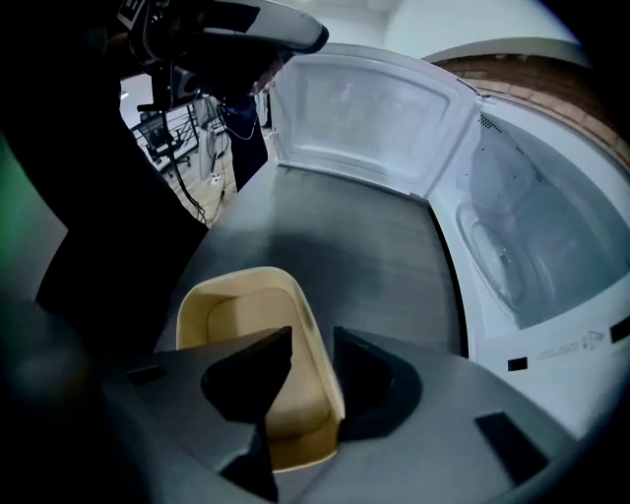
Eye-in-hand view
Please tell me the depth of the surface at (222, 157) as seen from the camera.
~71.7 in
What depth would a depth sensor at the camera report for the surface at (401, 226)?
~9.1 in
If I'm looking through this camera, how far away is the surface at (397, 254)?
~7.9 in
